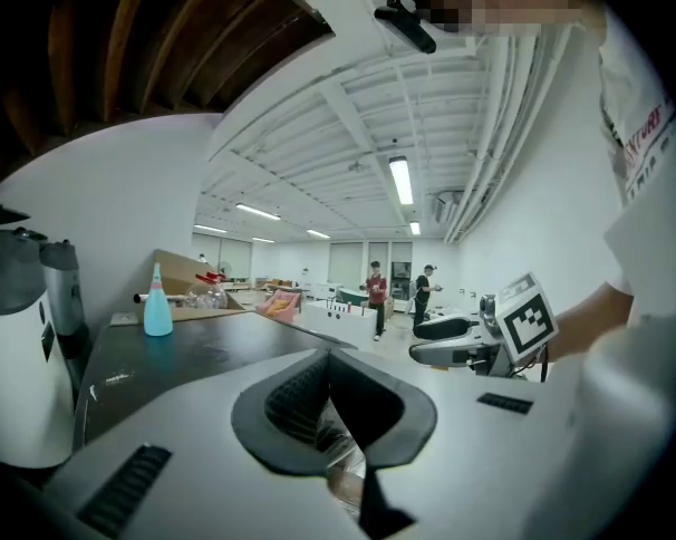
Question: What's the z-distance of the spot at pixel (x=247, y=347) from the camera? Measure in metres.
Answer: around 0.381 m

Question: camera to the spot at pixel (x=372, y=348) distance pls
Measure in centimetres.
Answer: around 303.8 cm

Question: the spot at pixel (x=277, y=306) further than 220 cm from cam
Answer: yes

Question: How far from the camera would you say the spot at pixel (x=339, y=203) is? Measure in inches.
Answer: around 144.3 in

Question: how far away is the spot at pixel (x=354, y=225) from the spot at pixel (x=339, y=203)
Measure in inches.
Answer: around 55.1 in

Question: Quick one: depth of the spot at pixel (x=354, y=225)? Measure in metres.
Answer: around 4.980 m

